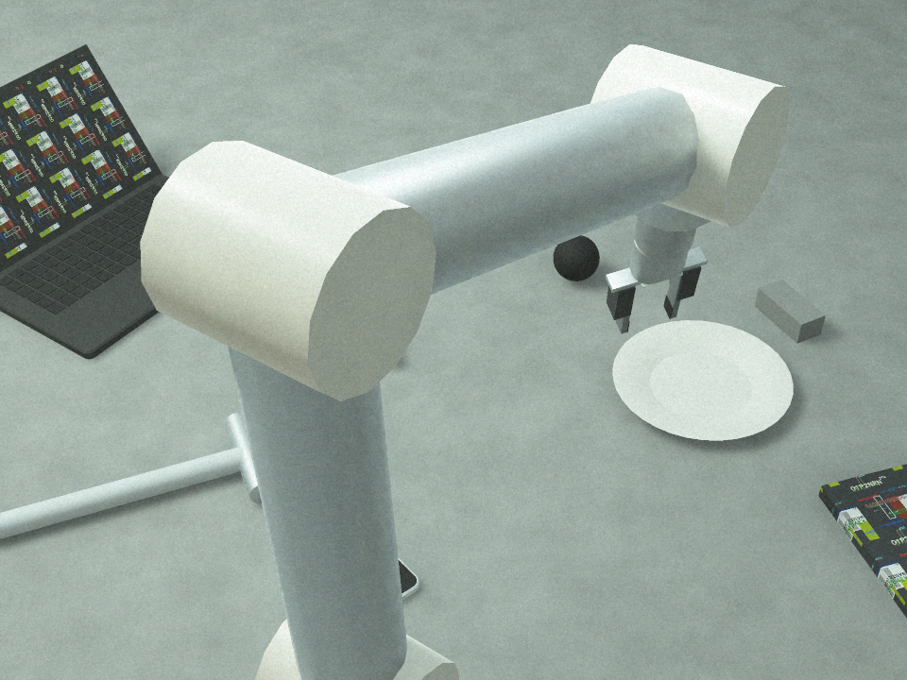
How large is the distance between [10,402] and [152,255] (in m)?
0.80

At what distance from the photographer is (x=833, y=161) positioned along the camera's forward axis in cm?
167.6

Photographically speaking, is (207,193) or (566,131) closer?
(207,193)

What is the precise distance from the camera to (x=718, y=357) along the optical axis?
1.36 metres

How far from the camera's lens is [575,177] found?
736mm

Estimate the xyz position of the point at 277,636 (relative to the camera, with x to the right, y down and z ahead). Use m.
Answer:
(-0.130, 0.219, 0.888)

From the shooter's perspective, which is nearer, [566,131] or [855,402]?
[566,131]

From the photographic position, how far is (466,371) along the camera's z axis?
135.8cm

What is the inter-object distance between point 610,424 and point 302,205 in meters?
0.76

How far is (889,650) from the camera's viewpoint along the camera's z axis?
3.505ft

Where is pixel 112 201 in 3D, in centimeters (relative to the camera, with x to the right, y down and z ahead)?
(-45.5, -18.5, 160.6)

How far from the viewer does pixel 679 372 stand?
1345 mm

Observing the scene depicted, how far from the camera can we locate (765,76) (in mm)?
1864

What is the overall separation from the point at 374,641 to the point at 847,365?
0.76 m

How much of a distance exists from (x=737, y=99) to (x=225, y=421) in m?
0.68

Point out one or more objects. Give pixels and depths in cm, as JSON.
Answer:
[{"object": "ball", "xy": [576, 259], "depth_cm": 144.1}, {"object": "hammer", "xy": [140, 485], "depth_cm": 120.2}]

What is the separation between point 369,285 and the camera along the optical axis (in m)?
0.60
